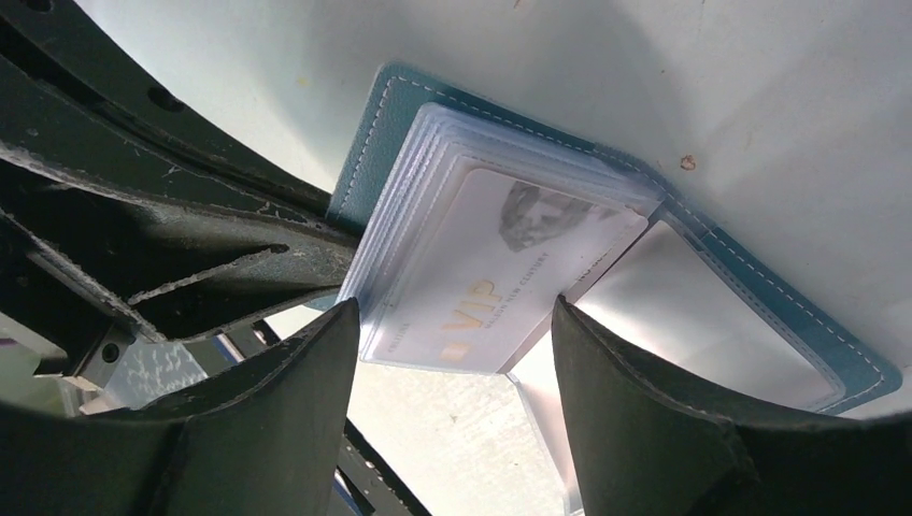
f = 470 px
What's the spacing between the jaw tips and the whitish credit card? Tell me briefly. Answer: The whitish credit card is 0.037 m away.
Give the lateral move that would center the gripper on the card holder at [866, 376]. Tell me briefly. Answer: About 0.108 m right.
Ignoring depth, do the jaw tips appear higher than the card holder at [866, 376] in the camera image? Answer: Yes.
